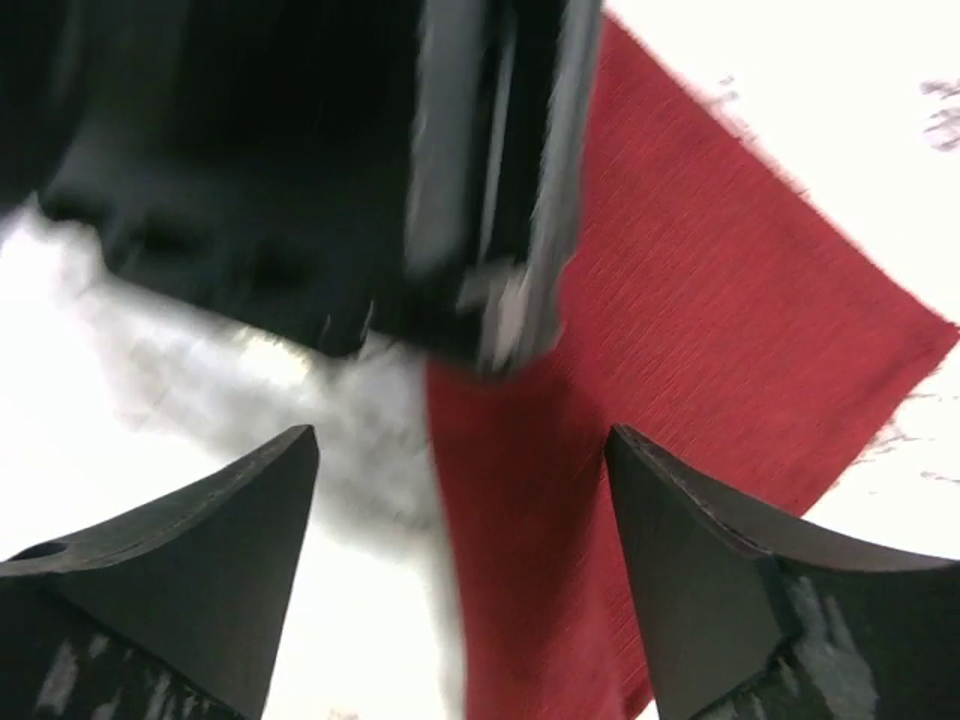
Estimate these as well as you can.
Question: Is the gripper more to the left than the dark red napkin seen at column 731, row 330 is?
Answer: yes

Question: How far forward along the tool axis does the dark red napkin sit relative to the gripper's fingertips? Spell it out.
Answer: five centimetres

